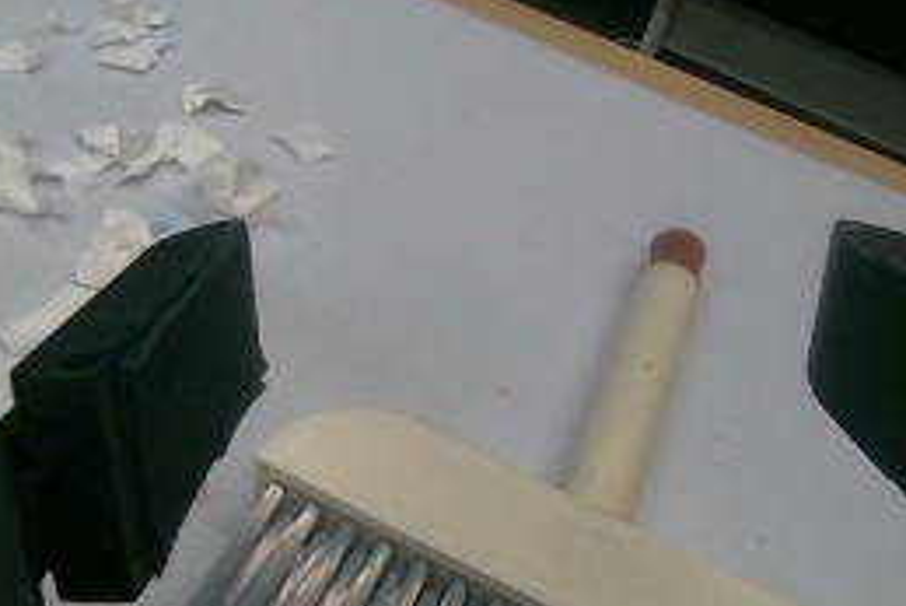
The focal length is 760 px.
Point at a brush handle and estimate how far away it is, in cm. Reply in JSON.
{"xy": [606, 467], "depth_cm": 21.2}
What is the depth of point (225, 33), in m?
0.379
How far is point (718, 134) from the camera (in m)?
0.419
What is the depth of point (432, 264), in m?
0.282
